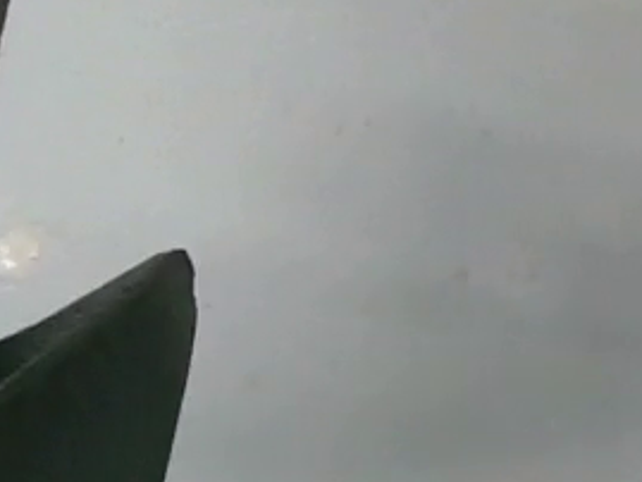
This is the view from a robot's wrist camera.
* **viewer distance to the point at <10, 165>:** 26 cm.
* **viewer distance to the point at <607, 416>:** 27 cm.
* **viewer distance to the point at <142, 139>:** 26 cm.
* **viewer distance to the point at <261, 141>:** 26 cm.
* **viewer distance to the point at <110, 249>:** 26 cm.
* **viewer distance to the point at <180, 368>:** 15 cm.
